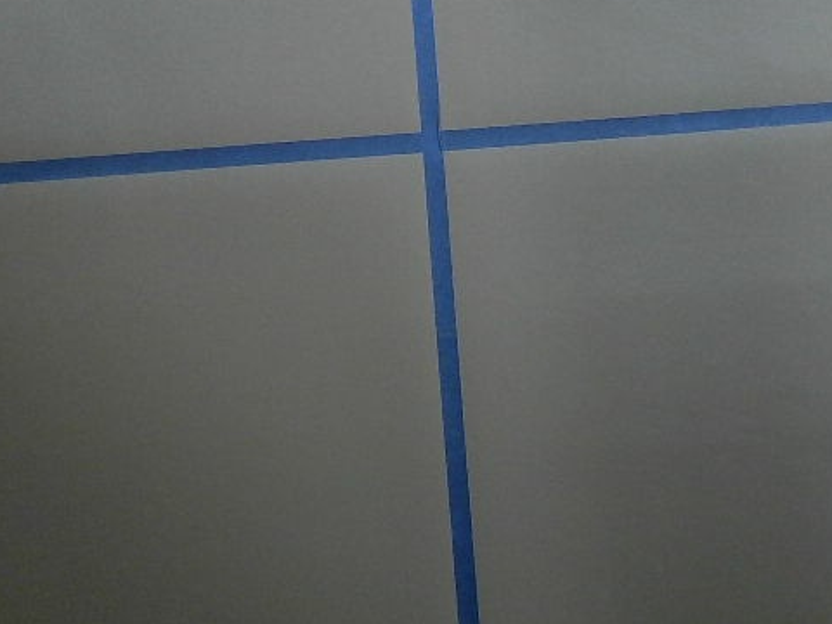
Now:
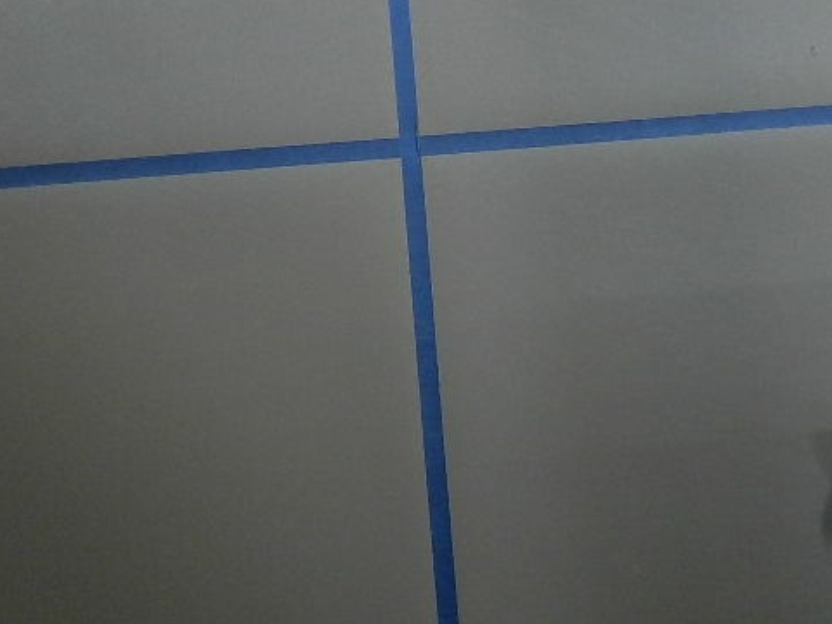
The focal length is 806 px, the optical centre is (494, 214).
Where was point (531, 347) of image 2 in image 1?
[553, 345]
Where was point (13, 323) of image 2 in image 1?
[32, 317]
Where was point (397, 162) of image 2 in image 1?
[419, 157]
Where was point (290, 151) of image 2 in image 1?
[311, 146]
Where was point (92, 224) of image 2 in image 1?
[112, 218]
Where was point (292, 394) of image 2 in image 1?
[312, 390]
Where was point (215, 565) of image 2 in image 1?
[235, 562]
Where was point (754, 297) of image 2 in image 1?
[780, 295]
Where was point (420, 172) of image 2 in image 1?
[442, 167]
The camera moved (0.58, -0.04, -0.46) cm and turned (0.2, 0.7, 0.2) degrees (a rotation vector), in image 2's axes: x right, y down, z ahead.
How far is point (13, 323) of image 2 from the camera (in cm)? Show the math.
Match in image 1: (32, 317)
Lens distortion: small
Corrected for the turn = (32, 317) rotated by (-0.2, -0.7, -0.2) degrees = (19, 322)
Parallax in x = 19 - 13 = 6 px, too small to triangulate
Depth ≈ 38.0 cm
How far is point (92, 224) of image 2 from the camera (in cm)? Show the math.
Match in image 1: (112, 218)
Lens distortion: small
Corrected for the turn = (112, 218) rotated by (-0.2, -0.7, -0.2) degrees = (100, 222)
Parallax in x = 100 - 92 = 8 px, too small to triangulate
Depth ≈ 38.3 cm
